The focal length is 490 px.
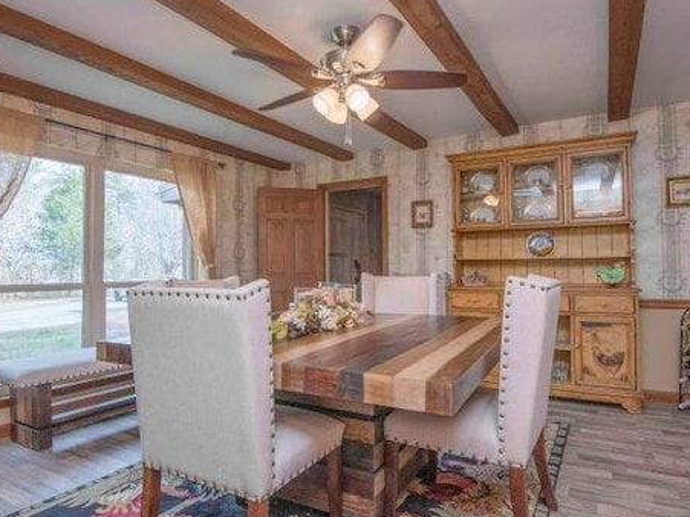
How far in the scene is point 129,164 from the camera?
12.9 feet

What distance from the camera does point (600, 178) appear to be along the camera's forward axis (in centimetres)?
387

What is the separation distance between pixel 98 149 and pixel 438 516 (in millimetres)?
3406

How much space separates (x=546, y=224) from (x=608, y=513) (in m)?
2.36

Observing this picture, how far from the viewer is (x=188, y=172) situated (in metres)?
4.29

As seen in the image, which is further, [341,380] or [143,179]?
[143,179]

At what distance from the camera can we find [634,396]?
11.6 feet

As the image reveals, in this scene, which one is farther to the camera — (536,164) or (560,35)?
(536,164)

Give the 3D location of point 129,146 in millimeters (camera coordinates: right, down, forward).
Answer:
(-1782, -927, 3900)

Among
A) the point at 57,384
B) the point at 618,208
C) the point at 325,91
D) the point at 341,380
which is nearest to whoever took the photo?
the point at 341,380

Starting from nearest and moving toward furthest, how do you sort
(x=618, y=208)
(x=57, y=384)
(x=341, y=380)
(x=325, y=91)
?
(x=341, y=380) < (x=325, y=91) < (x=57, y=384) < (x=618, y=208)

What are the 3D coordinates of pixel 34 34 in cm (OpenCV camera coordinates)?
(-150, -108, 226)

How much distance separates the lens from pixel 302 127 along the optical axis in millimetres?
4154

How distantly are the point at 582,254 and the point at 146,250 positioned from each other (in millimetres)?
3678

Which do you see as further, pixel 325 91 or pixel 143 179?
pixel 143 179

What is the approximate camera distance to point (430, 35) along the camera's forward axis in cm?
241

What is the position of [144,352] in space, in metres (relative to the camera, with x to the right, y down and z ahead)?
(-0.64, 0.30, 1.52)

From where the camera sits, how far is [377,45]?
6.66 ft

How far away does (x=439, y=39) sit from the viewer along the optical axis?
2.43m

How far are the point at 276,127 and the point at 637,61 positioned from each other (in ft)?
8.30

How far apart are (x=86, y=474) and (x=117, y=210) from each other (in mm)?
2162

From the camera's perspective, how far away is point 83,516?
1.99 meters

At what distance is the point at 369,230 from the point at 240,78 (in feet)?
14.4
